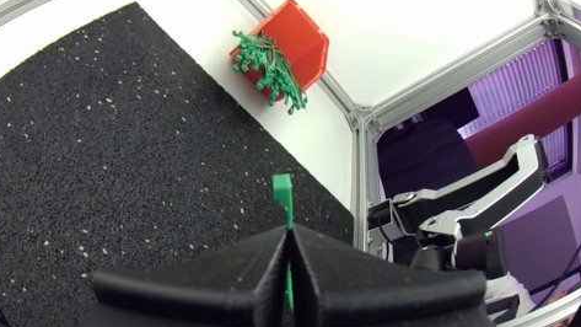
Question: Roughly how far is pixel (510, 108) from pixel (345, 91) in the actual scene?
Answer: 2722mm

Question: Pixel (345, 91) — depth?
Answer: 826mm

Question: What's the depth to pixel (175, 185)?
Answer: 294mm

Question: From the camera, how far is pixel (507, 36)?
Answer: 547mm

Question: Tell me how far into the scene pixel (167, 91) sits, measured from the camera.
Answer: 336mm

